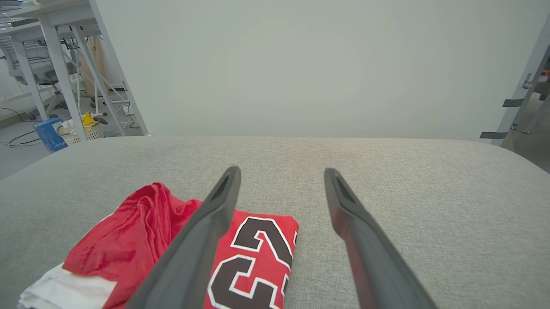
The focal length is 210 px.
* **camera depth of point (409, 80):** 540 millimeters
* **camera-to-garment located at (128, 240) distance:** 211 millimeters
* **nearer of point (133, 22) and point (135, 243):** Point (135, 243)
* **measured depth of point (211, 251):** 71 millimeters
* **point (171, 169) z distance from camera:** 369 millimeters
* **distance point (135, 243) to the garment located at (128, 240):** 14 millimeters
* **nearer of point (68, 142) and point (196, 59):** Point (196, 59)
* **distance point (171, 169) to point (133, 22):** 565 millimeters
